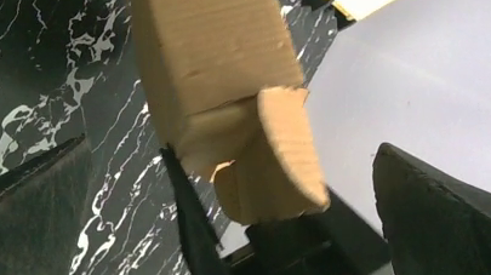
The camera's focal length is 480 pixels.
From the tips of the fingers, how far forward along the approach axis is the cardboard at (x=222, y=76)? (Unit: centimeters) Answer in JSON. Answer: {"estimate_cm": 4.5}
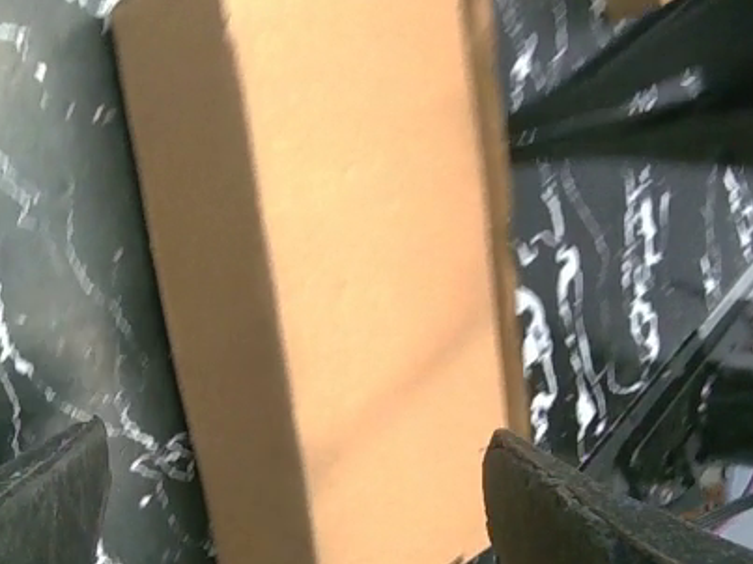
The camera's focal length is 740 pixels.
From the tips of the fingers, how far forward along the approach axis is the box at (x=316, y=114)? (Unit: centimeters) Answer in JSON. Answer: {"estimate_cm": 8.1}
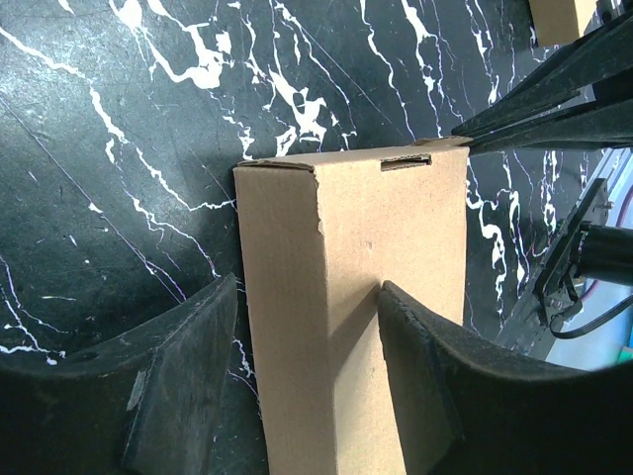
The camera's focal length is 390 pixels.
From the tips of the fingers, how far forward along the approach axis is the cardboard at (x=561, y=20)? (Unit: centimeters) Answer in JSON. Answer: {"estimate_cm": 23.6}
